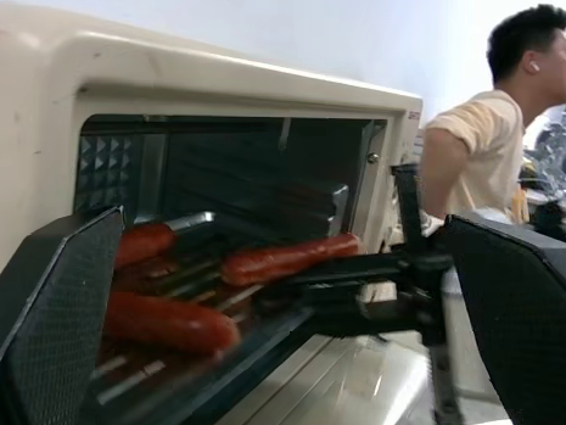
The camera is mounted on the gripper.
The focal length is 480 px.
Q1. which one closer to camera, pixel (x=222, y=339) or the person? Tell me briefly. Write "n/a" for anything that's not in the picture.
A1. Pixel (x=222, y=339), I think.

